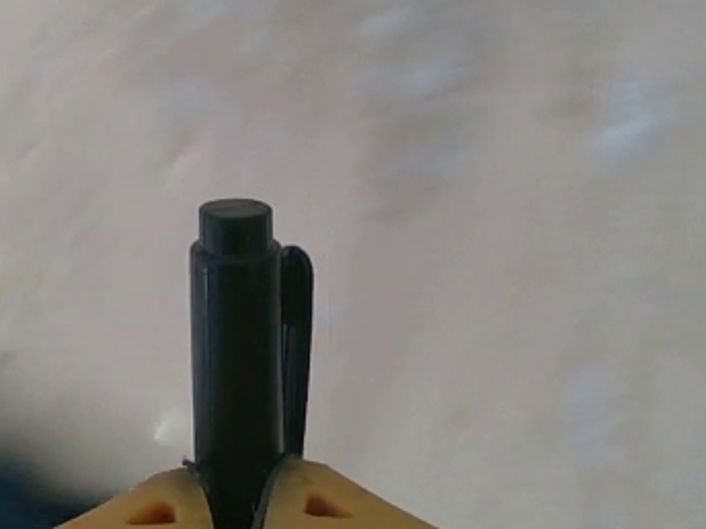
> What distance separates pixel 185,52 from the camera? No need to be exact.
Roughly 253 millimetres.
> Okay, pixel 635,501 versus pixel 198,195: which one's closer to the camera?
Pixel 635,501.
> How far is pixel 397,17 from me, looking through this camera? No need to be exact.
Roughly 218 millimetres.
